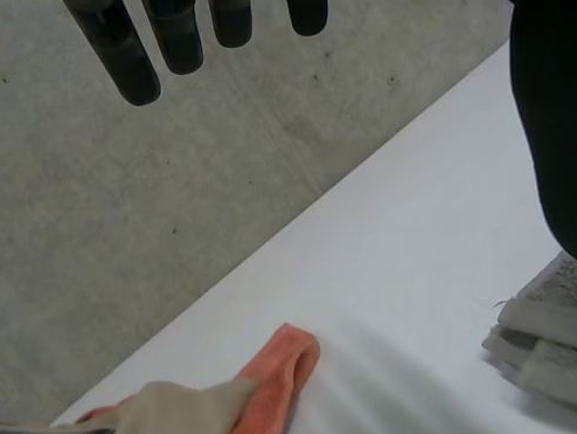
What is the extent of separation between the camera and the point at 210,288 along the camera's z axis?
694 millimetres

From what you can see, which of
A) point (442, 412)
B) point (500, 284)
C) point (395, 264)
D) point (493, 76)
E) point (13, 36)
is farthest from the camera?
point (493, 76)

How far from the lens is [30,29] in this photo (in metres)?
0.58

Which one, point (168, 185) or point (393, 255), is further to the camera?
point (168, 185)

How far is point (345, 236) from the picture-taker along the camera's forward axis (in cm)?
54.2

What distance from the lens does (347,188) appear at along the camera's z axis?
0.68m

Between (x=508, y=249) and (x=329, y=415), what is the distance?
180 millimetres

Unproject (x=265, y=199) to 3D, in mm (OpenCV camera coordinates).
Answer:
(-34, -27, 702)

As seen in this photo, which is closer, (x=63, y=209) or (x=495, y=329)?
(x=495, y=329)

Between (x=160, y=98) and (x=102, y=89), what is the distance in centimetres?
7.3

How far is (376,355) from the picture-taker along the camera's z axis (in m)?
0.34

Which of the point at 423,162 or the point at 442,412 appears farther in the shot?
the point at 423,162

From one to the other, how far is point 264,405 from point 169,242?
0.38 m

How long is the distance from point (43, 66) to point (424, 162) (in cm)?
49.3

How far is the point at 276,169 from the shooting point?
70.1 centimetres

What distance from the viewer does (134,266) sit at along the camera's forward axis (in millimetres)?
655

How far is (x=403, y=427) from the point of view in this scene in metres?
0.27

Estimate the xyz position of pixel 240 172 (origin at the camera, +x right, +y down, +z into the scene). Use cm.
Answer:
(-7.1, -6.6, 68.4)

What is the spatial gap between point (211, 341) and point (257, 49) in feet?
1.34

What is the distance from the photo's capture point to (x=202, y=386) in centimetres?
46.3

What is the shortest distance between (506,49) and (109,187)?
682mm

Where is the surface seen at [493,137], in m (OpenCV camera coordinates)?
(0.237, -0.092, 0.512)

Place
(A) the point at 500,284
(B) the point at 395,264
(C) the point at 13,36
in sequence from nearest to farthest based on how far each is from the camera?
(A) the point at 500,284
(B) the point at 395,264
(C) the point at 13,36
